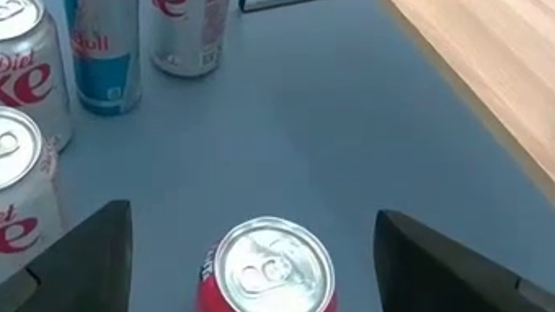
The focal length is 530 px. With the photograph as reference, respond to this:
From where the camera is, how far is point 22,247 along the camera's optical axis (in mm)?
271

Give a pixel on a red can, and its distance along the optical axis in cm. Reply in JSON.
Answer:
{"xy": [266, 298], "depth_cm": 23.1}

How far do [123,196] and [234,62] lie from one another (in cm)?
18.0

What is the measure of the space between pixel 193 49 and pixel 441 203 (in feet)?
0.780

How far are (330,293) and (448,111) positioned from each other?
0.318 m

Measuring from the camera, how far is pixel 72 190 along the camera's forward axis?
38.0 centimetres

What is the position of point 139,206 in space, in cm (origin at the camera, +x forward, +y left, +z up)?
(38.2, 10.2, -3.7)

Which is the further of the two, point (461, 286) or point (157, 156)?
point (157, 156)

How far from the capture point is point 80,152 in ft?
1.317

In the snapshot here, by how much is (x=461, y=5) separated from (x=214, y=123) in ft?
0.677

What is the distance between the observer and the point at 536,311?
2.82 inches

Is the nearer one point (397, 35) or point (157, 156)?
point (157, 156)

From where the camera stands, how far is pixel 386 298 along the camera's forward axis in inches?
4.01

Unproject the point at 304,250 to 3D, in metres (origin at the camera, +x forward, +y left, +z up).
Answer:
(0.248, -0.011, -0.044)

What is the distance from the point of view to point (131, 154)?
1.345ft

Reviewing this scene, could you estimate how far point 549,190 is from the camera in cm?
27.6

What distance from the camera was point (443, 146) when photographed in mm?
480
